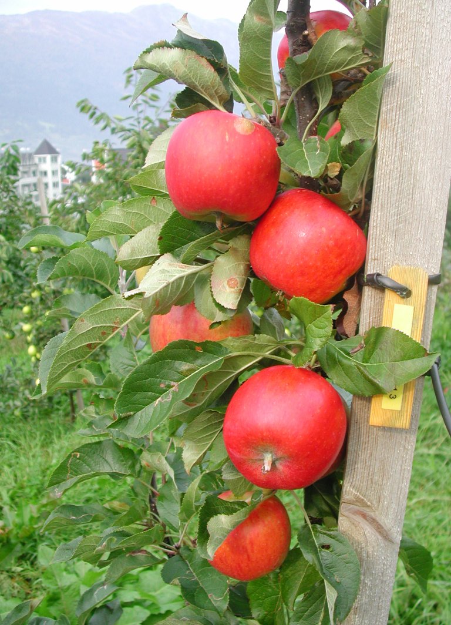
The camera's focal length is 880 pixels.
The distance from the camera to the wooden label holder at (412, 327) is 569 millimeters.
Depth-wise, of the green leaf at (374, 362) and point (67, 474), the nearer is the green leaf at (374, 362).
The camera is separated from the ripe red apple at (285, 427) by 537 millimeters.
The image puts point (346, 249) at a depth of 552 millimeters.
Measured from the camera, point (427, 176) is 562 millimeters away.
